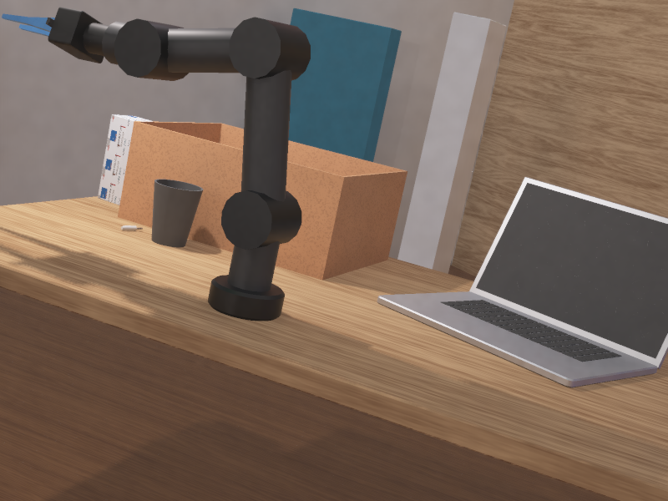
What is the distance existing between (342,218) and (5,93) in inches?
118.54

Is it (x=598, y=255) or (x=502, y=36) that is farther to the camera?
(x=502, y=36)

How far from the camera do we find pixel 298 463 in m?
2.704

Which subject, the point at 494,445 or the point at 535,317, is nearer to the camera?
the point at 494,445

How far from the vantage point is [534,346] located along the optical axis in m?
1.490

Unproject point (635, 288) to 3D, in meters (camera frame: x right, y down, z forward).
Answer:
(0.461, 0.058, 1.594)

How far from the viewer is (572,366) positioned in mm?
1426

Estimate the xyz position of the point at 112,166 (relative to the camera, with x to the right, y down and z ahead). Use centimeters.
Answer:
(-40.8, -15.4, 192.2)

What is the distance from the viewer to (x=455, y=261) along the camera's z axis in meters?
5.791

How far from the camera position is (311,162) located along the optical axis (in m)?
1.983

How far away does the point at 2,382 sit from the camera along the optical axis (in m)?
2.819

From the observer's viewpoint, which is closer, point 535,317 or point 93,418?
point 535,317

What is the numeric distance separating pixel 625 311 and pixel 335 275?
1.522 feet

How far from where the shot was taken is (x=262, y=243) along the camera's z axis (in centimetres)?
133.7

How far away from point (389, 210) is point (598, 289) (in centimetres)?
42.2

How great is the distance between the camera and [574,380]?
1.367m

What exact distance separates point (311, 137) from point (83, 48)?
328.7 centimetres
